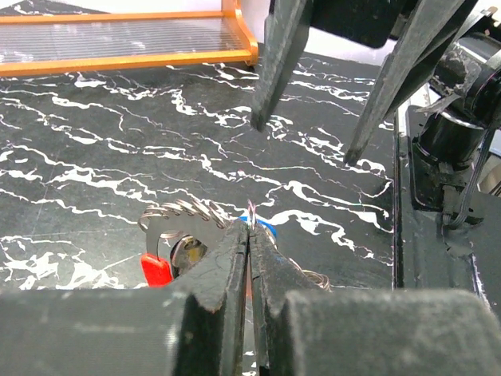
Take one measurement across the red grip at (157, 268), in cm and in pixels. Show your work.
True size ≈ 1.5 cm
Edges: (143, 272), (169, 266)
Size in pixels = √((169 - 143)² + (272 - 266)²) = 27 px
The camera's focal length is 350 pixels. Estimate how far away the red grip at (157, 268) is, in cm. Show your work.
Distance from the camera = focal length · true size / size in pixels = 350 · 1.5 / 27 = 19.4 cm
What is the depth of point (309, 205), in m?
0.340
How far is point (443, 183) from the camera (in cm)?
36.5
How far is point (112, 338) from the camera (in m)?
0.030
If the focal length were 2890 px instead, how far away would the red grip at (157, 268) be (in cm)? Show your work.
Distance from the camera = focal length · true size / size in pixels = 2890 · 1.5 / 27 = 160.6 cm
